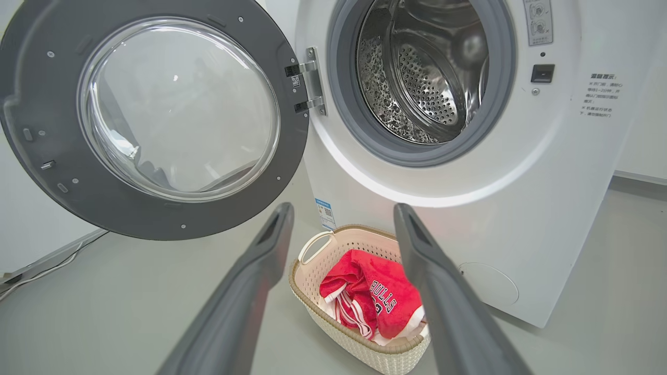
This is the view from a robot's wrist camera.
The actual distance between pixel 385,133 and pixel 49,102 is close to 540 mm.
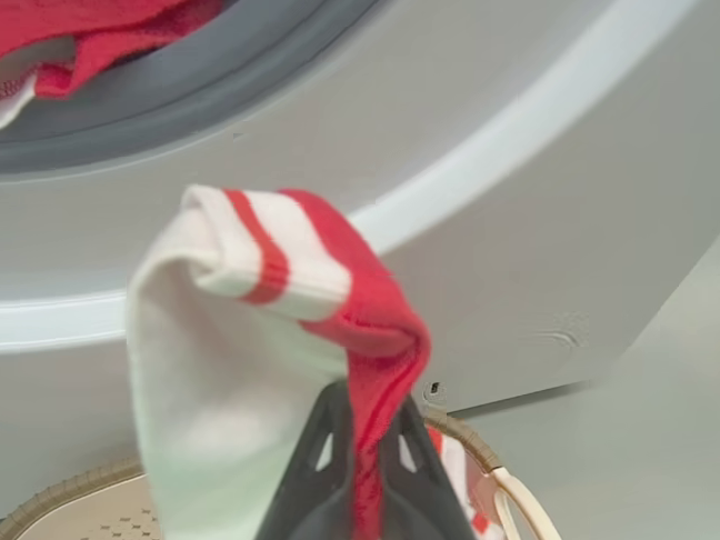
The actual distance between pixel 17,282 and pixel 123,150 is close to 82 mm.
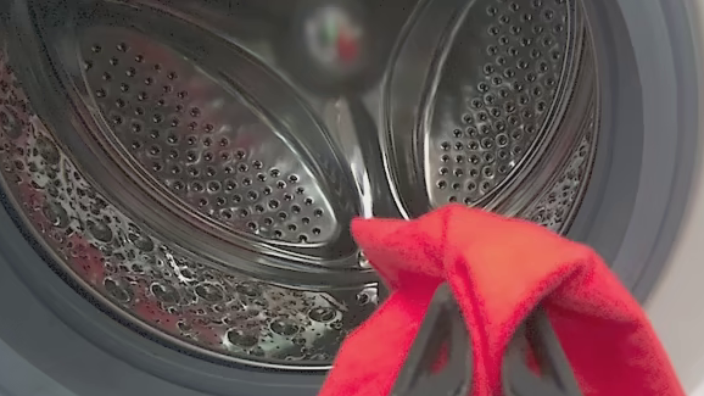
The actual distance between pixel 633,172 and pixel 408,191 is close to 369 mm.
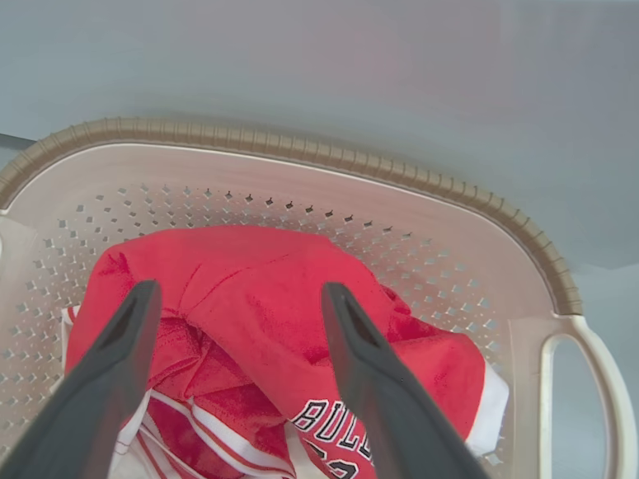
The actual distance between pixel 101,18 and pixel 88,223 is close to 98 mm.
